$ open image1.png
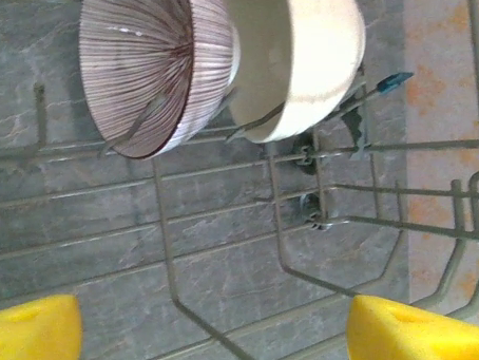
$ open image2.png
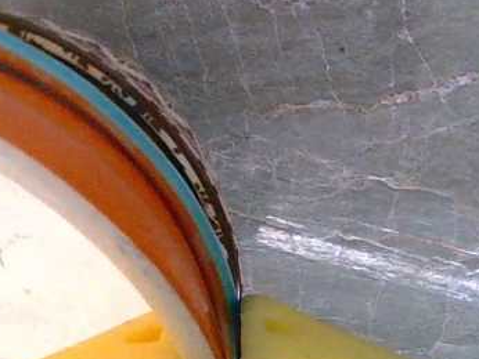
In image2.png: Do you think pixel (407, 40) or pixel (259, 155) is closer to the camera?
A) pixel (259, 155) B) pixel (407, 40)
B)
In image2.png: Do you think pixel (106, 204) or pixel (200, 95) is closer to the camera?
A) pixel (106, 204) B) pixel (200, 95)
A)
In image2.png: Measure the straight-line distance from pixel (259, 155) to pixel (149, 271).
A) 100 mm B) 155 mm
A)
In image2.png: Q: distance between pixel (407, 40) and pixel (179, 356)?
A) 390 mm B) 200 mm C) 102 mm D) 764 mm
C)
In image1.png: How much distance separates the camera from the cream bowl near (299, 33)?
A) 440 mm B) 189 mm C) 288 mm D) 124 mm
B)
